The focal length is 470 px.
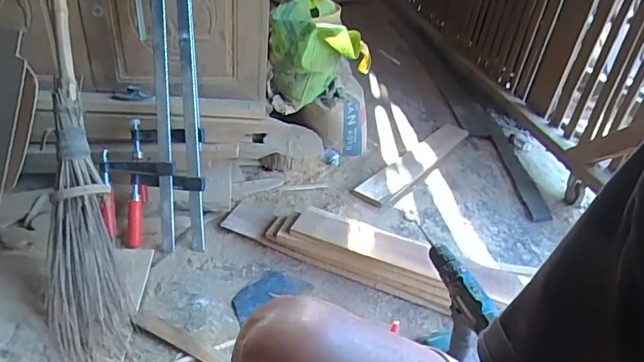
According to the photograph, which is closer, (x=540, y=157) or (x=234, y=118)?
(x=234, y=118)

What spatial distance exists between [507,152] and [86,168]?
3.934 ft

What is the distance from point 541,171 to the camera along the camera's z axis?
1.47m

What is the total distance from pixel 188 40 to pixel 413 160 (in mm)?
745

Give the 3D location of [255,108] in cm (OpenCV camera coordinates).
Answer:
(-16.2, -17.7, 115.6)

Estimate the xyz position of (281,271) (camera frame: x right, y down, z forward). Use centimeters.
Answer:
(-8.7, 19.6, 102.5)

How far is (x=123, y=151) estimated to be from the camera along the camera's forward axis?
1112 millimetres

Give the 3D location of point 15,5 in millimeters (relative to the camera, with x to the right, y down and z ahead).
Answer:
(-669, -382, 1033)

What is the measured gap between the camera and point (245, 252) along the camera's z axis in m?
1.06

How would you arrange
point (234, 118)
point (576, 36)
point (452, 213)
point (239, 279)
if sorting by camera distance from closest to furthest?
point (239, 279) < point (234, 118) < point (452, 213) < point (576, 36)

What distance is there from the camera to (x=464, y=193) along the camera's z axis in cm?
133.4

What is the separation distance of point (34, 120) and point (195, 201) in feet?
1.30

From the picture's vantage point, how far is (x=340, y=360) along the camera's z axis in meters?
0.35

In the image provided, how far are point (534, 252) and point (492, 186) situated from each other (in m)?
0.25

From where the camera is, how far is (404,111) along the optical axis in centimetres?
169.9

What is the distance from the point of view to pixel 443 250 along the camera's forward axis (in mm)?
828

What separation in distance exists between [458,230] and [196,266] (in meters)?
0.65

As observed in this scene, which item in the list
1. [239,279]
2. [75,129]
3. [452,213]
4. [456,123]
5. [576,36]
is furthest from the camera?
[456,123]

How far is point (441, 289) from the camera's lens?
954mm

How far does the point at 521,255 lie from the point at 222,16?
0.93 m

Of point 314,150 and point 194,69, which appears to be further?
point 314,150

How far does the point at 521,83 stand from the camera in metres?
1.61
